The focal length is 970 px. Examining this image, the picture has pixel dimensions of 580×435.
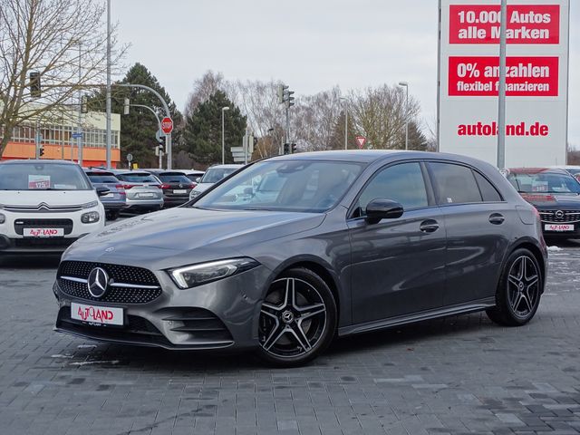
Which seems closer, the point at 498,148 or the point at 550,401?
the point at 550,401

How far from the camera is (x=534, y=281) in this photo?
859 cm

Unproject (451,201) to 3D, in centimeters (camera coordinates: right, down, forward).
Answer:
(133, -13, 796)

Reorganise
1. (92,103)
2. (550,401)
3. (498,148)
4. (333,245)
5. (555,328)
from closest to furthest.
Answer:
(550,401), (333,245), (555,328), (498,148), (92,103)

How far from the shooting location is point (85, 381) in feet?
20.2

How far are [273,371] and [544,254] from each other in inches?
132

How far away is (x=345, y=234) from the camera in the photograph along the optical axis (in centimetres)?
689

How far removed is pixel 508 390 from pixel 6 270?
9.06 meters

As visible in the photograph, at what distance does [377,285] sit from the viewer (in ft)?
23.2

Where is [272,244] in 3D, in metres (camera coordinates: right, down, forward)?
(-0.12, 0.18, 6.43)

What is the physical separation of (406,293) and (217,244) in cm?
173

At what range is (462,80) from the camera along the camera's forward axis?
33.0 metres

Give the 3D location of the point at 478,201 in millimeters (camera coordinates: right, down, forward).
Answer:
(1615, -136, 8250)

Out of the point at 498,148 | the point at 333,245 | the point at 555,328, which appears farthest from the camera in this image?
the point at 498,148

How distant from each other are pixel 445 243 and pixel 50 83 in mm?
27580

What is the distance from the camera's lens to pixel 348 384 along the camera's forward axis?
6105 millimetres

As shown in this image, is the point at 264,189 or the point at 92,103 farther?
the point at 92,103

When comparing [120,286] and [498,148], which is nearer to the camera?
[120,286]

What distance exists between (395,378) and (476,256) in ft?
6.43

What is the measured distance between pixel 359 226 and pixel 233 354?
1374mm

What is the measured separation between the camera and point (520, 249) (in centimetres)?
843

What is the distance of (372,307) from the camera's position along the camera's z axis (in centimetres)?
705

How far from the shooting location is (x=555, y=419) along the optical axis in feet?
17.4
